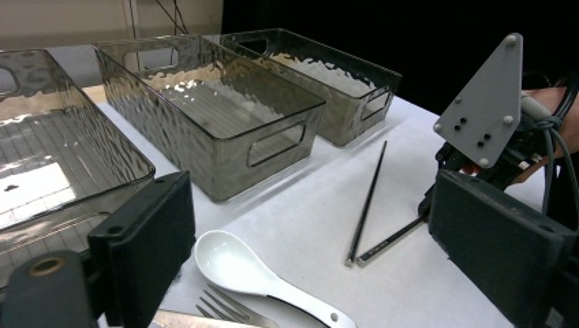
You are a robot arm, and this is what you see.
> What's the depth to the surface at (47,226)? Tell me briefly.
About 0.165 m from the camera.
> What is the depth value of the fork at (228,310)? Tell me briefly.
Roughly 0.211 m from the viewpoint.
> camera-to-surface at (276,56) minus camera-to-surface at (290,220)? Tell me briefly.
The surface at (276,56) is 0.313 m farther back.
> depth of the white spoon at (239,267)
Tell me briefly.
Roughly 0.240 m from the viewpoint.
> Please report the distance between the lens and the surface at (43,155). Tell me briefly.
Maybe 0.298 m.
